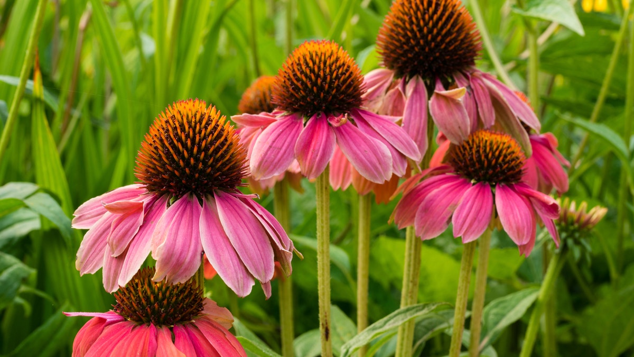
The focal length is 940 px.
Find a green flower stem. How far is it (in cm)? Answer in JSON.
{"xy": [363, 264], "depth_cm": 39.8}
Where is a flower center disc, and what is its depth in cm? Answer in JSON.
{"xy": [190, 152], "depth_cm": 32.0}
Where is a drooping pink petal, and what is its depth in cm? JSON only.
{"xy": [223, 252], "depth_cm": 30.0}
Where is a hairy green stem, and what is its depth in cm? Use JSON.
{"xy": [323, 259], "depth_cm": 33.8}
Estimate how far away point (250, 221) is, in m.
0.310
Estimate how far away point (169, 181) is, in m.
0.319
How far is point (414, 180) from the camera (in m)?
0.380
